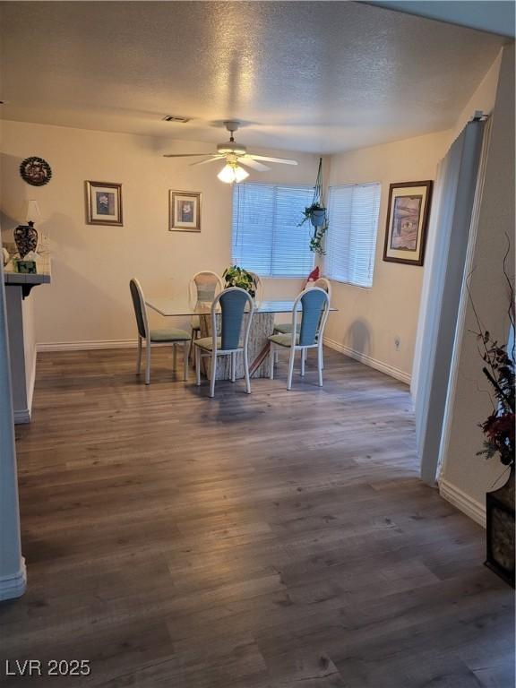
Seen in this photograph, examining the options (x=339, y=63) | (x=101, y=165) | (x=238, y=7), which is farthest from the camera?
(x=101, y=165)

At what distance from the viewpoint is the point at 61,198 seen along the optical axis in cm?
527

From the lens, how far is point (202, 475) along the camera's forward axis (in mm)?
2973

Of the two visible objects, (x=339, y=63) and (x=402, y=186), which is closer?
(x=339, y=63)

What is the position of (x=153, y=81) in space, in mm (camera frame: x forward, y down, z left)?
(3225, -1756, 697)

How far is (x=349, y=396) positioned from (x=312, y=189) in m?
3.17

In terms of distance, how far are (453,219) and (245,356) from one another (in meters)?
2.30

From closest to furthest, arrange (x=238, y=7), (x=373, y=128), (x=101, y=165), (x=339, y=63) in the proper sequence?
(x=238, y=7), (x=339, y=63), (x=373, y=128), (x=101, y=165)

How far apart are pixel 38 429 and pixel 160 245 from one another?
9.71 ft

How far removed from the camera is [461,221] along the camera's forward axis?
273 centimetres

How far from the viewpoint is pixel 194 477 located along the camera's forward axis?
9.64ft

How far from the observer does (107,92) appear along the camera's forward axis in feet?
11.8

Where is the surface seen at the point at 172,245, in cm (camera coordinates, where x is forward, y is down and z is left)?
(586, -120, 104)

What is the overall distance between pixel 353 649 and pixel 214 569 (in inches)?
26.7

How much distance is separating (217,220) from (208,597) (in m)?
4.81

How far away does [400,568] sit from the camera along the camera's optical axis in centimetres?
221

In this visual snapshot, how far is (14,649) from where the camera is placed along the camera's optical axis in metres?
1.71

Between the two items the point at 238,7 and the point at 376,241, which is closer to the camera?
the point at 238,7

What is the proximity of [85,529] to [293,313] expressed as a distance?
2819 millimetres

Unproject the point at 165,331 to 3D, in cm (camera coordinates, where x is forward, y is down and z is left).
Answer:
(473, -13, 91)

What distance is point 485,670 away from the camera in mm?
1698

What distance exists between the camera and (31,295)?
5.14m

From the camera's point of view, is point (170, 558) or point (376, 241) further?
point (376, 241)
